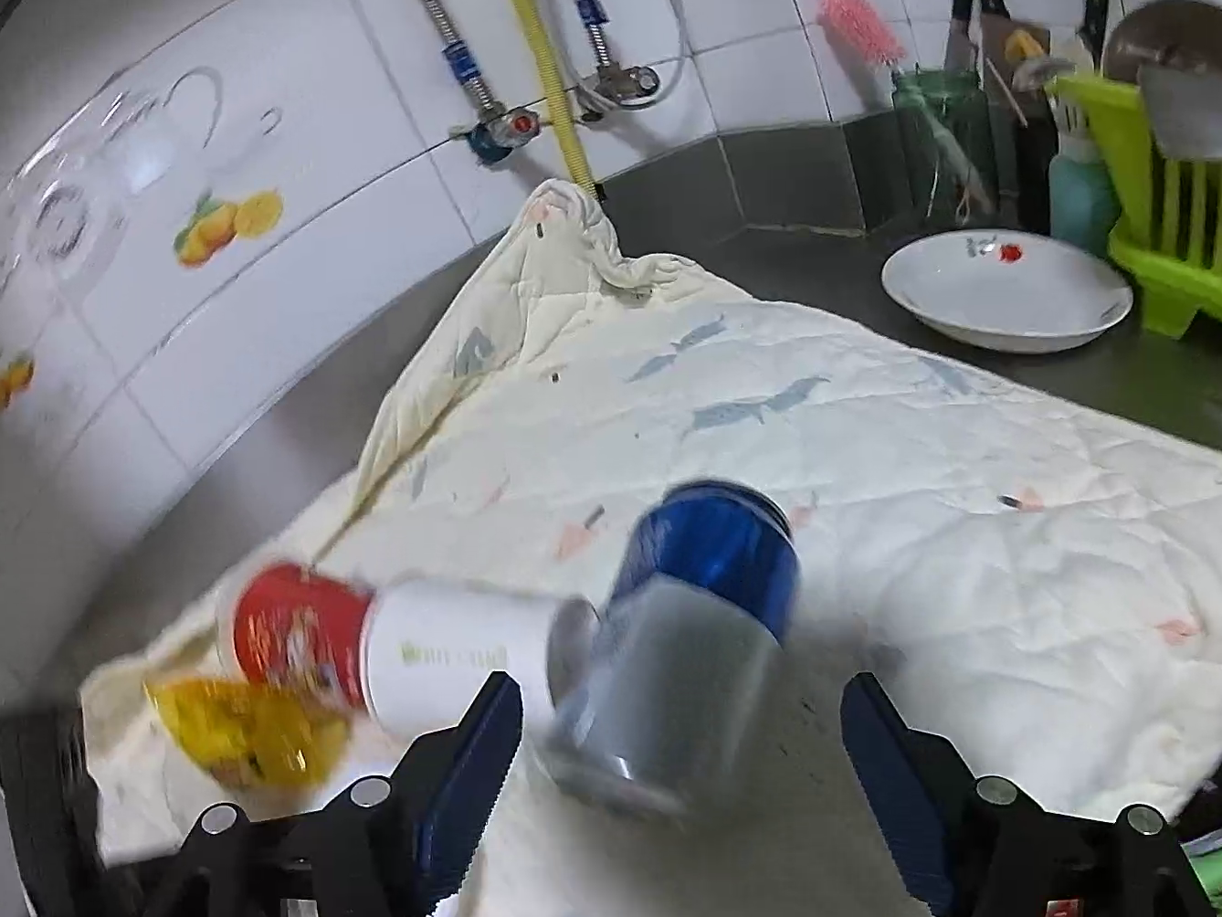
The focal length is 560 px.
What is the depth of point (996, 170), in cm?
40.9
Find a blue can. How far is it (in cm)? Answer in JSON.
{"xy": [649, 734], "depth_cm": 14.1}
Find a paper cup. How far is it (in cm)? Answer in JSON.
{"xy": [437, 639], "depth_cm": 19.2}
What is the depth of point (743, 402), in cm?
32.5
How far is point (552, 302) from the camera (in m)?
0.461
